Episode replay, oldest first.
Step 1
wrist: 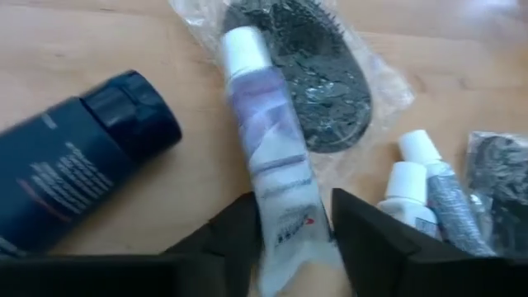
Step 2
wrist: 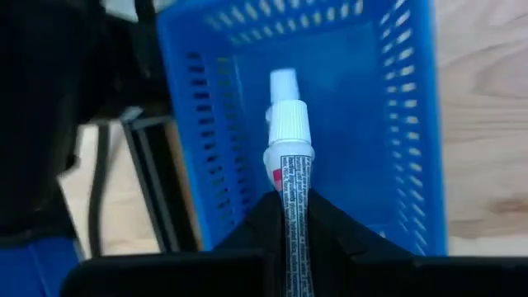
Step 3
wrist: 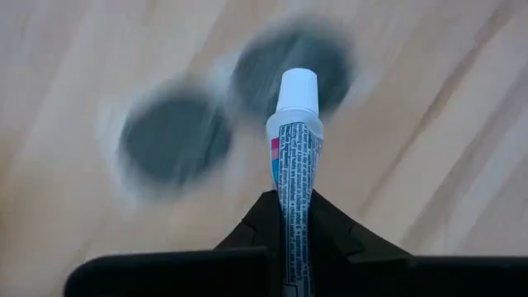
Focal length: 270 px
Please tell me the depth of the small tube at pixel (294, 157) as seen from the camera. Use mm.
approximately 98 mm
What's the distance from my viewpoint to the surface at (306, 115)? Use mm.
approximately 107 mm
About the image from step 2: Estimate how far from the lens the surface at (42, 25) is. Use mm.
approximately 60 mm
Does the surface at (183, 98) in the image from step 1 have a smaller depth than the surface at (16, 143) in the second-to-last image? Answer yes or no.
no
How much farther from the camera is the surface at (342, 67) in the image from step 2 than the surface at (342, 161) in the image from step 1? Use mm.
52 mm
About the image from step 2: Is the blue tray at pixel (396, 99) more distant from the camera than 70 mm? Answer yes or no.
yes
